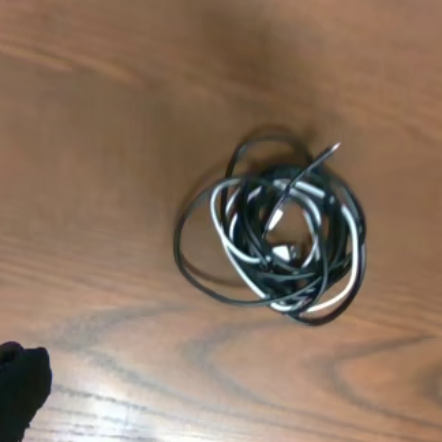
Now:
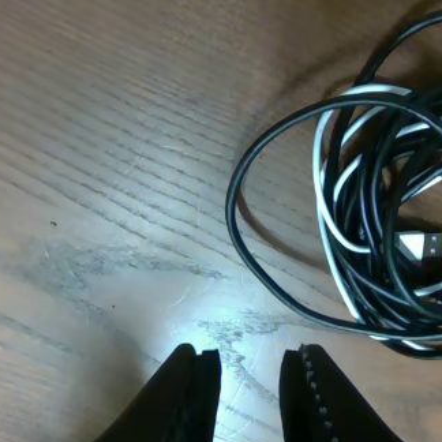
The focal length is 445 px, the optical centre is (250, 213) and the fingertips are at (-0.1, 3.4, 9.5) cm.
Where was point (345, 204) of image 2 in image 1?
[238, 240]
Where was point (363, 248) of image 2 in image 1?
[256, 259]
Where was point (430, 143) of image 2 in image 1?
[265, 196]
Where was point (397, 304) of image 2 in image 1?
[282, 282]
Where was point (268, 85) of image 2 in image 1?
[180, 193]
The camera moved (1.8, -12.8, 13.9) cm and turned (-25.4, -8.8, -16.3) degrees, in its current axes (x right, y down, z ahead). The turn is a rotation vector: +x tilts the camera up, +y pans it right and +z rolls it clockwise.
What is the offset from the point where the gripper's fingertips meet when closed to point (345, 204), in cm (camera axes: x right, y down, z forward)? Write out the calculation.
In image 1: (238, 240)
Lens distortion: small
Without the rotation = (238, 240) rotated by (25.4, 8.8, 16.3) degrees = (331, 41)
Parallax in y = 41 - 204 = -163 px
Pixels from centre = 41 - 213 = -172 px
Depth = (focal length * move down - pixels from centre * move ahead) / parallax = (445 * (-12.8) - (-172) * 13.9) / (-163) = (-5696 - (-2390.8)) / (-163) = -3305.2 / (-163) = 20.3 cm
Right of the camera = (x - centre x) * depth / focal length = (345 - 250) * 20.3 / 445 = 4.3 cm
Down from the camera = (y - centre y) * depth / focal length = (204 - 213) * 20.3 / 445 = -0.4 cm
From the fingertips = (right, down, depth) - fingertips = (4.3, -0.4, 20.3) - (-0.1, 3.4, 9.5) = (4.4, -3.8, 10.8) cm
Between the fingers? no
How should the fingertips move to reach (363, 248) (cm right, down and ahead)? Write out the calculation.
In image 1: (256, 259)
Lens distortion: small
Without the rotation = (256, 259) rotated by (25.4, 8.8, 16.3) degrees = (343, 67)
Parallax in y = 67 - 248 = -181 px
Pixels from centre = 67 - 213 = -146 px
Depth = (focal length * move down - pixels from centre * move ahead) / parallax = (445 * (-12.8) - (-146) * 13.9) / (-181) = (-5696 - (-2029.4)) / (-181) = -3666.6 / (-181) = 20.3 cm
Right of the camera = (x - centre x) * depth / focal length = (363 - 250) * 20.3 / 445 = 5.2 cm
Down from the camera = (y - centre y) * depth / focal length = (248 - 213) * 20.3 / 445 = 1.6 cm
From the fingertips = (right, down, depth) - fingertips = (5.2, 1.6, 20.3) - (-0.1, 3.4, 9.5) = (5.3, -1.8, 10.8) cm
Between the fingers? no
